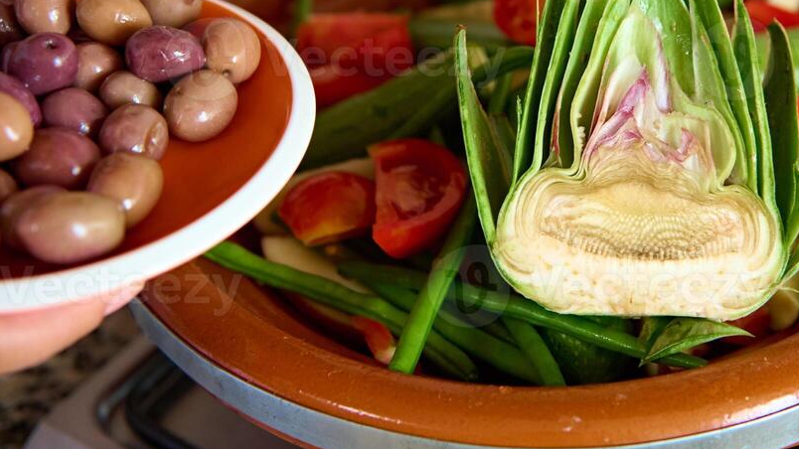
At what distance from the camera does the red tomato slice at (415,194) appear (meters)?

0.468

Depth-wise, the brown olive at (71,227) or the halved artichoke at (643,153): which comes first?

brown olive

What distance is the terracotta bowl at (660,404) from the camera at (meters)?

0.399

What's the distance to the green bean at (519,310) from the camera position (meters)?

0.438

